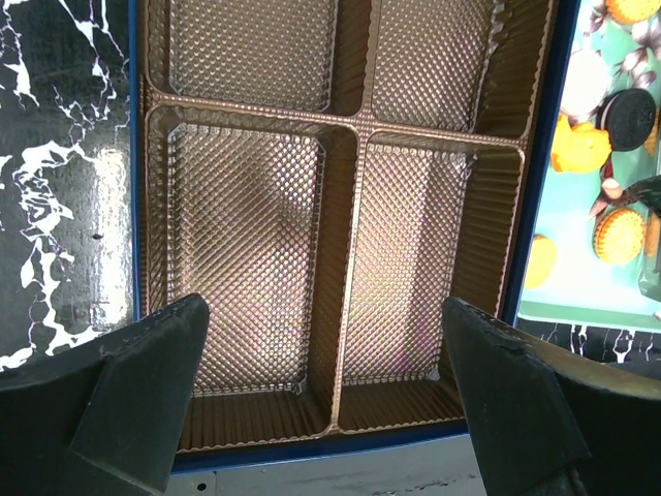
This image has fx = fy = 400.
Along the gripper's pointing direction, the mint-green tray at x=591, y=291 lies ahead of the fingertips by 12.2 cm.
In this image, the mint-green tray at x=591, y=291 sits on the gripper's right.
